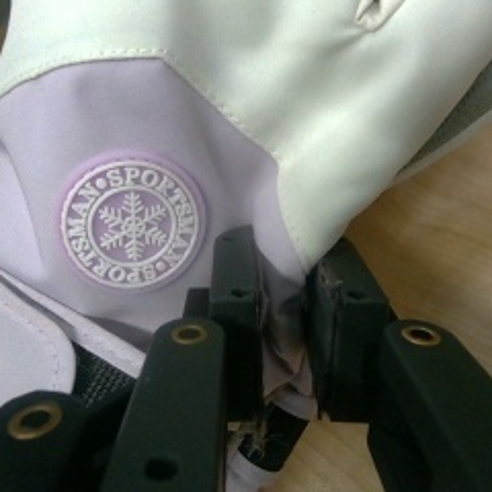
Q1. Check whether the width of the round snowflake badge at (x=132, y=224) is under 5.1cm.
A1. Yes.

